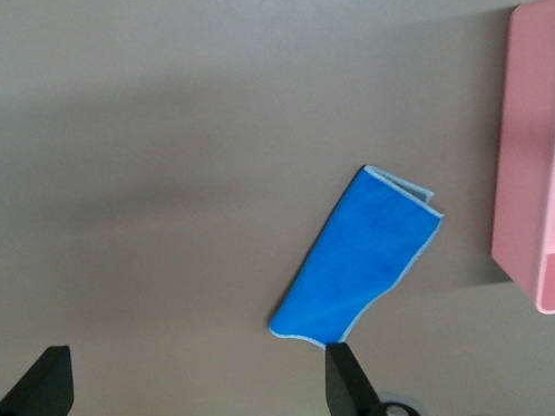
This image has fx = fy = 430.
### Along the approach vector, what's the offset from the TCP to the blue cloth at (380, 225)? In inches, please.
13.9 inches

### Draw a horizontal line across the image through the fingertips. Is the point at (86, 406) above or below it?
below

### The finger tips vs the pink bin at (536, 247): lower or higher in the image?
lower

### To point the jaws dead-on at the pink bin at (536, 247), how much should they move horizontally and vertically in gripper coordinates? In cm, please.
32.9 centimetres to the right / 2.7 centimetres down

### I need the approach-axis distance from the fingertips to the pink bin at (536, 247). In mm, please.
270 millimetres

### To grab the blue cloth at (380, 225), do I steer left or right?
right

